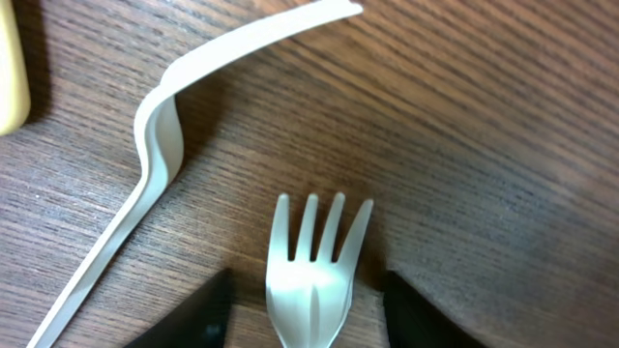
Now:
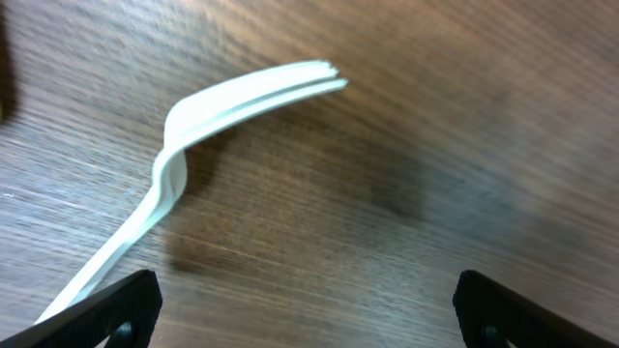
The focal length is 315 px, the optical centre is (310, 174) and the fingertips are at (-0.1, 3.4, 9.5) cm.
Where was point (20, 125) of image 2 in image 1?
[54, 122]
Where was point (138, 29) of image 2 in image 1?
[180, 19]
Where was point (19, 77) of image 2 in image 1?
[56, 72]
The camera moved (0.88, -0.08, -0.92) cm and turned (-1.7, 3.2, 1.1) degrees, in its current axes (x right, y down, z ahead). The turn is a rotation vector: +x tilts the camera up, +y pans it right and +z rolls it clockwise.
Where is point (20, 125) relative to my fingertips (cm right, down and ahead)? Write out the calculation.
In image 1: (54, 122)
Lens distortion: small
Corrected for the turn = (54, 122) rotated by (1.7, -3.2, -1.1) degrees = (21, 115)
Disparity in y = 115 - 125 = -10 px
Pixels from centre = 115 - 174 = -59 px
Depth = (focal length * move down - pixels from centre * move ahead) / disparity = (315 * (-0.08) - (-59) * (-0.92)) / (-10) = (-25.2 - 54.28) / (-10) = -79.48 / (-10) = 7.9 cm
Right of the camera = (x - centre x) * depth / focal length = (20 - 310) * 7.9 / 315 = -7.3 cm
Down from the camera = (y - centre y) * depth / focal length = (125 - 174) * 7.9 / 315 = -1.2 cm
From the fingertips = (right, down, depth) - fingertips = (-7.3, -1.2, 7.9) - (-0.1, 3.4, 9.5) = (-7.2, -4.6, -1.6) cm
Between the fingers? no
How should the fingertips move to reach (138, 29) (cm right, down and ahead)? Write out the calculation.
In image 1: (180, 19)
Lens distortion: small
Corrected for the turn = (180, 19) rotated by (1.7, -3.2, -1.1) degrees = (153, 6)
Disparity in y = 6 - 29 = -23 px
Pixels from centre = 6 - 174 = -168 px
Depth = (focal length * move down - pixels from centre * move ahead) / disparity = (315 * (-0.08) - (-168) * (-0.92)) / (-23) = (-25.2 - 154.56) / (-23) = -179.76 / (-23) = 7.8 cm
Right of the camera = (x - centre x) * depth / focal length = (138 - 310) * 7.8 / 315 = -4.3 cm
Down from the camera = (y - centre y) * depth / focal length = (29 - 174) * 7.8 / 315 = -3.6 cm
From the fingertips = (right, down, depth) - fingertips = (-4.3, -3.6, 7.8) - (-0.1, 3.4, 9.5) = (-4.2, -7.0, -1.7) cm
Between the fingers? no
